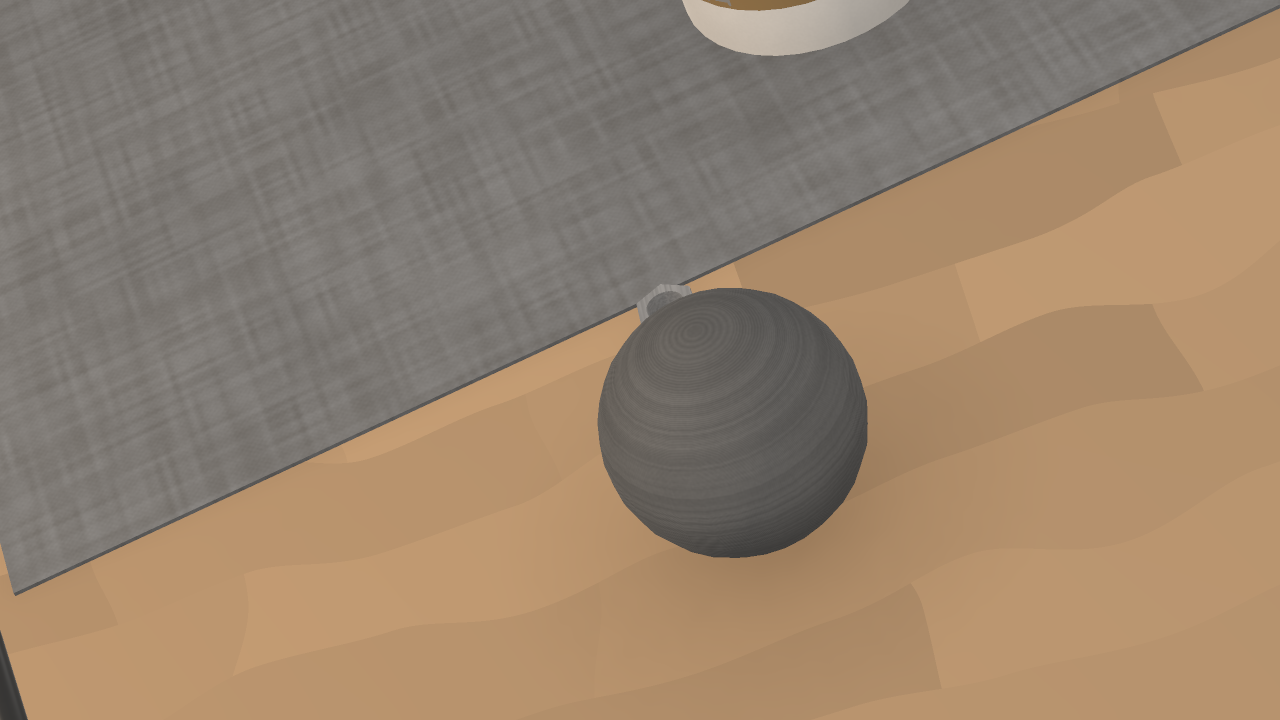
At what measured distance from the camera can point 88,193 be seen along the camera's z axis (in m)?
0.918

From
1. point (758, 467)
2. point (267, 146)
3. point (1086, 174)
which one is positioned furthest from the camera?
point (267, 146)

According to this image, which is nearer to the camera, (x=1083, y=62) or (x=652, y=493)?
(x=652, y=493)

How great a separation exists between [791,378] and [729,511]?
30 mm

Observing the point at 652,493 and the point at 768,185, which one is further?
the point at 768,185

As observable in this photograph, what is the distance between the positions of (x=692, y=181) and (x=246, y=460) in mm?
124

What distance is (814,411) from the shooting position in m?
0.730

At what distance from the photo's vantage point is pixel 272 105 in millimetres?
920

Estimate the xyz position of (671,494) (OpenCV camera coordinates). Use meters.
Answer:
(0.006, 0.027, 0.733)

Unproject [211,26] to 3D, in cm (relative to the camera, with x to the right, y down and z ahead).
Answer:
(-11.4, -8.8, 95.1)

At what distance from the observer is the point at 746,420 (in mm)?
725

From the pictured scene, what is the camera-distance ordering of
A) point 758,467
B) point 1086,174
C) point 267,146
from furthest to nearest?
point 267,146, point 1086,174, point 758,467

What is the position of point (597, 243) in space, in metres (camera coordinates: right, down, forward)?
(-0.010, -0.027, 0.846)

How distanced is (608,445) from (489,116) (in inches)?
6.68

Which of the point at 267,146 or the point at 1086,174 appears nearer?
the point at 1086,174

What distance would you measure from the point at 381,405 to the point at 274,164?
0.099m

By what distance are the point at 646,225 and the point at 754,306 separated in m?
0.111

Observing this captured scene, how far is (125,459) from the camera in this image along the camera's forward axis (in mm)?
845

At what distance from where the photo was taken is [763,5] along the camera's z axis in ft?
2.827

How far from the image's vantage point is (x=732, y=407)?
725 mm

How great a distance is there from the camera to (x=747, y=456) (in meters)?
0.726

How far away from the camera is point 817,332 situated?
0.741 m

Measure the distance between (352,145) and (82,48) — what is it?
104mm
